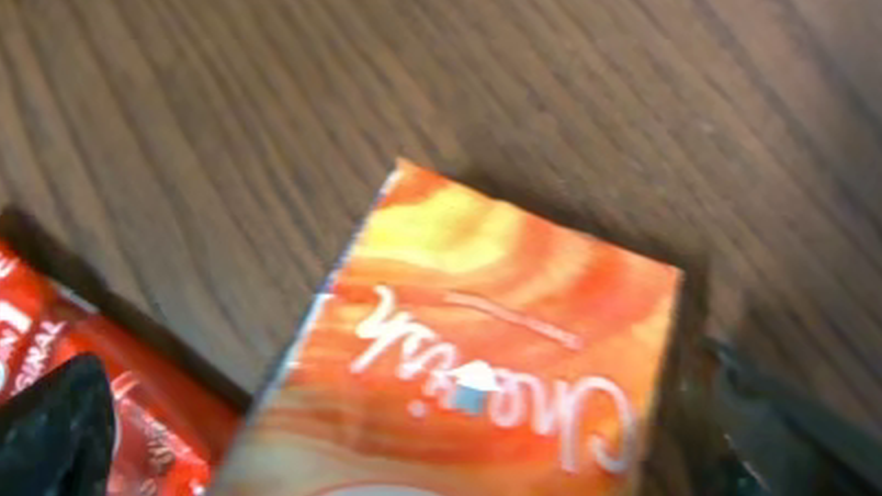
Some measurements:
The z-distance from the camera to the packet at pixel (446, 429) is 9 cm.
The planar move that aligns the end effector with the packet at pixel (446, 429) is 1 cm to the right and 0 cm down.
